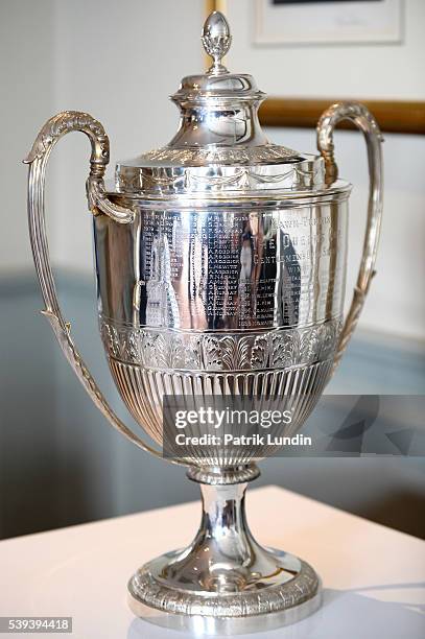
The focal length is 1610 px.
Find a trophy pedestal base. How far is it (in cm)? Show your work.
Location: (225, 577)
Opposite edges: (131, 580), (316, 575)
Apparent size = √((316 - 131)² + (580 - 575)²) = 185 px
Real size ≈ 16.1 cm
Depth = focal length × real size / apparent size = 1610 × 16.1 / 185 = 140.1 cm
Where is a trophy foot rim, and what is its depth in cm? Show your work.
Location: (225, 605)
Opposite edges: (128, 602), (321, 598)
Apparent size = √((321 - 128)² + (602 - 598)²) = 193 px
Real size ≈ 16.4 cm
Depth = focal length × real size / apparent size = 1610 × 16.4 / 193 = 136.8 cm
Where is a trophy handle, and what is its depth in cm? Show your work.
Location: (40, 239)
Opposite edges: (58, 114), (118, 430)
Apparent size = √((118 - 58)² + (430 - 114)²) = 322 px
Real size ≈ 26.8 cm
Depth = focal length × real size / apparent size = 1610 × 26.8 / 322 = 134.0 cm
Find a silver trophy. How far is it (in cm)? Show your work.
Location: (218, 312)
Opposite edges: (214, 12), (222, 630)
Apparent size = √((222 - 214)² + (630 - 12)²) = 618 px
Real size ≈ 51.2 cm
Depth = focal length × real size / apparent size = 1610 × 51.2 / 618 = 133.4 cm
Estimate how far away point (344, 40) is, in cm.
178.7
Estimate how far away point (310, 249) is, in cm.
132.2
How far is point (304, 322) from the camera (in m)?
1.336
